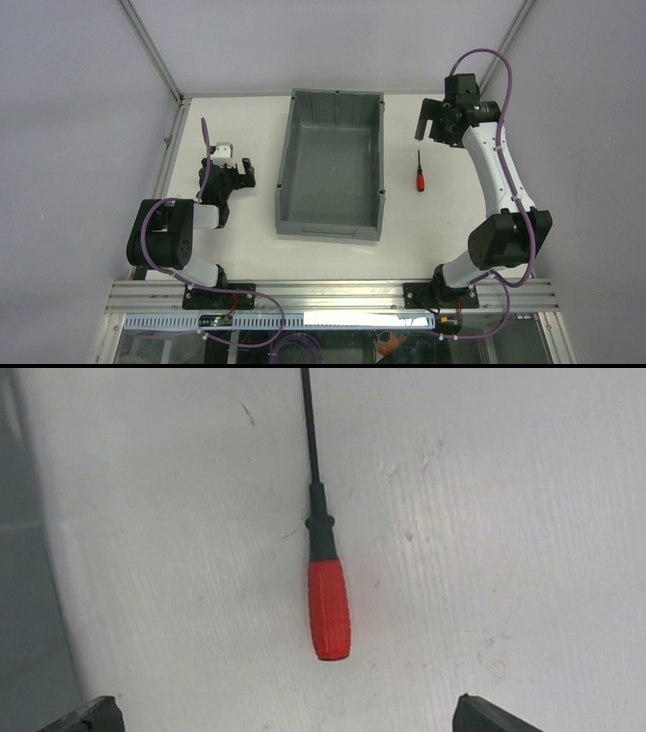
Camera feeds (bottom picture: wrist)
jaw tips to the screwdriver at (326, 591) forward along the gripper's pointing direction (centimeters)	14.3
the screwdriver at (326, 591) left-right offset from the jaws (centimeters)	2.0 right
